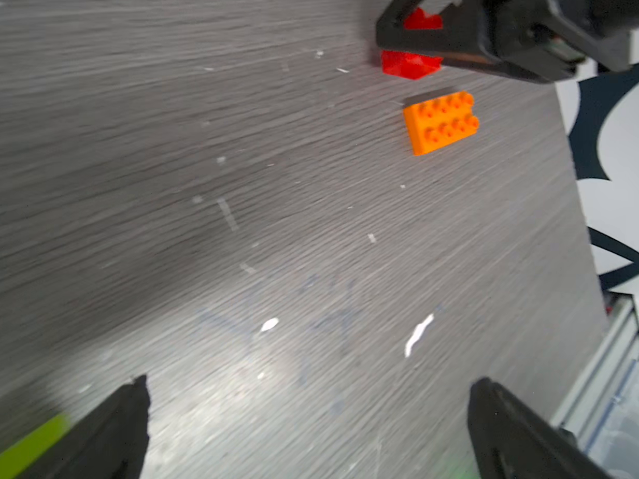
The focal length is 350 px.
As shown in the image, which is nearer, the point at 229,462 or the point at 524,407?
the point at 524,407

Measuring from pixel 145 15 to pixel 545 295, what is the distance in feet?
1.24

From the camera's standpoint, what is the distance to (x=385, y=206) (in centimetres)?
22.4

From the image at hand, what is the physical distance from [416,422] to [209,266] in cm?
16.9

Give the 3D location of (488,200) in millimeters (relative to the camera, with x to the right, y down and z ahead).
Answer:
(138, -32, 291)

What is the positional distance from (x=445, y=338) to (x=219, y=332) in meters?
0.17

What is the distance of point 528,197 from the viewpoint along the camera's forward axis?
32.9 cm

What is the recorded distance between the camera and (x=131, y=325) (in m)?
0.14

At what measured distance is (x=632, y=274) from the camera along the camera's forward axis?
1.502ft

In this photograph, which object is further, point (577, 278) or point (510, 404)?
point (577, 278)

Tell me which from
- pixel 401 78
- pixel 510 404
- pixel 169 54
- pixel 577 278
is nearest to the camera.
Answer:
pixel 510 404

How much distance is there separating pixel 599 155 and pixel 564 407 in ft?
0.89

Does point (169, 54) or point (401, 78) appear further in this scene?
point (401, 78)

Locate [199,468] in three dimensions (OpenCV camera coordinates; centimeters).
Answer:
(-5.3, 9.4, 15.9)

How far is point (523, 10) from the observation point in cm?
11.7

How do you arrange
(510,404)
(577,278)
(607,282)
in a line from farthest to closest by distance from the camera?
(607,282)
(577,278)
(510,404)

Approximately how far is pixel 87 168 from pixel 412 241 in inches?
7.47

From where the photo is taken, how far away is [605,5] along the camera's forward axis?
12.1 cm

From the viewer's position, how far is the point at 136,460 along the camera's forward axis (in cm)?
9.4

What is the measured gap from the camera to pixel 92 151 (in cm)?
13.2

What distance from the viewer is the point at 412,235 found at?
23.9cm

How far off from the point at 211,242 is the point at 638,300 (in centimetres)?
54.6

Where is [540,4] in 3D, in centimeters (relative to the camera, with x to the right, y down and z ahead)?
(7.2, -7.3, 11.3)
